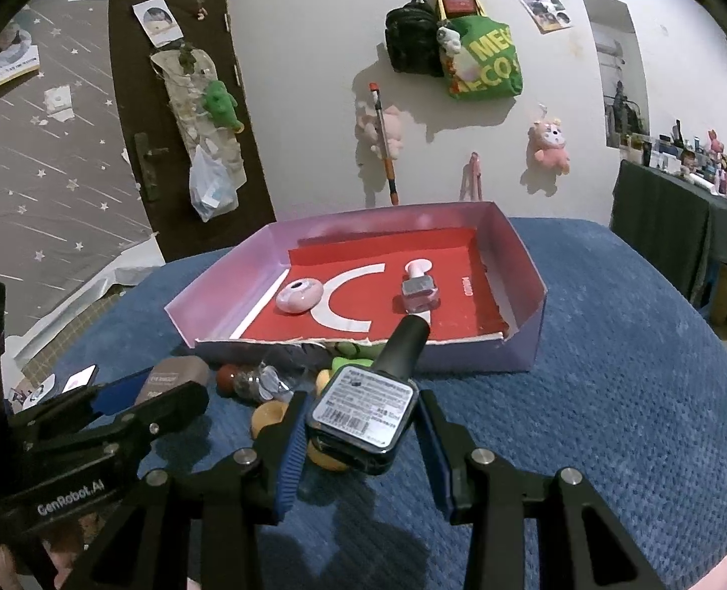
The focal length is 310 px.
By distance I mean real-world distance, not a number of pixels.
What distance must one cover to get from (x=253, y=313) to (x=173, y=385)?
0.208 m

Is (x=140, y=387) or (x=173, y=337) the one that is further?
(x=173, y=337)

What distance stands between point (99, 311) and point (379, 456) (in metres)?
0.899

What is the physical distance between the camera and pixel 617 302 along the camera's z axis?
24.1 centimetres

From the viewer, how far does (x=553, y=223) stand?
0.445 metres

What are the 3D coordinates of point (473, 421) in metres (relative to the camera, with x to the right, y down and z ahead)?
(0.071, 0.080, 0.177)

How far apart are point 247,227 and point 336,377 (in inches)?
57.12

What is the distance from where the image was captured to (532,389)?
18.6 centimetres

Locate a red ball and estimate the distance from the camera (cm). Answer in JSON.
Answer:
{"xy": [226, 377], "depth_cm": 22.8}

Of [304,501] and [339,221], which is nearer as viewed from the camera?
[304,501]

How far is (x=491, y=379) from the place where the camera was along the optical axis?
20.4 cm

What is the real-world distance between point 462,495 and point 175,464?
0.220 meters

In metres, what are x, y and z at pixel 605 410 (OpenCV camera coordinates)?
(0.167, 0.074, 0.151)

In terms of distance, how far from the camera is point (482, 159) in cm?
124.0

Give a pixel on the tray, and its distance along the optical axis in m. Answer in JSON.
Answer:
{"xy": [527, 294], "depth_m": 0.210}

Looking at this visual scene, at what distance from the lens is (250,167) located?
1399 mm

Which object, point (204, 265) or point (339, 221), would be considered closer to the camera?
point (339, 221)

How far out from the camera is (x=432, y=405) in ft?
0.324

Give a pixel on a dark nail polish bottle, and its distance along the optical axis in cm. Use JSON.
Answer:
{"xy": [367, 414], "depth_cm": 9.7}

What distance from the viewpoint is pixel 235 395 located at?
236 millimetres
